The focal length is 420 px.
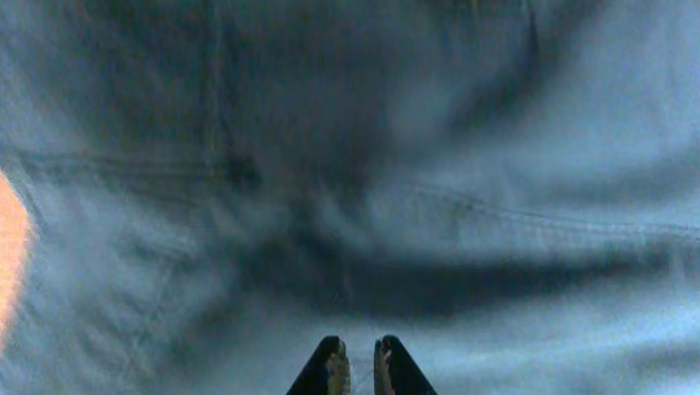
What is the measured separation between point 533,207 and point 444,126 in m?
0.040

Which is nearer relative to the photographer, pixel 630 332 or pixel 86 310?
pixel 86 310

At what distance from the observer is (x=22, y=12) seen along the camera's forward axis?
0.319 ft

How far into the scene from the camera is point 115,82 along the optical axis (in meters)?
0.104

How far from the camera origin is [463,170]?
0.395 feet

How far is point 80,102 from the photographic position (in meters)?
0.105

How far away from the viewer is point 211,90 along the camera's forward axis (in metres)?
0.107

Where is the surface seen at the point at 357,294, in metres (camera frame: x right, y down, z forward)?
(0.003, 0.031, 0.132)

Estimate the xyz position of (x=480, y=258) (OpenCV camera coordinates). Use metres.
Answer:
(0.041, 0.019, 0.132)

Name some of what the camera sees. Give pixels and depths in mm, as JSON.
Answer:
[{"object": "cloth", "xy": [462, 169], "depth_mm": 120}]

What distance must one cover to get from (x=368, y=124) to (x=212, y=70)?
0.041m

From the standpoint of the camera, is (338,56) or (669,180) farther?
(669,180)

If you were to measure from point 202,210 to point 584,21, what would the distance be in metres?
0.114

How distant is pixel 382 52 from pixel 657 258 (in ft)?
0.382

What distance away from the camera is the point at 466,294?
13.6 cm

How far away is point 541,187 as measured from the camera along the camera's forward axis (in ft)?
0.408

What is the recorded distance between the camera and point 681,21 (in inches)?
4.37

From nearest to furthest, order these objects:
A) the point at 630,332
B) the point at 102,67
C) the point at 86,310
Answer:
the point at 102,67 → the point at 86,310 → the point at 630,332
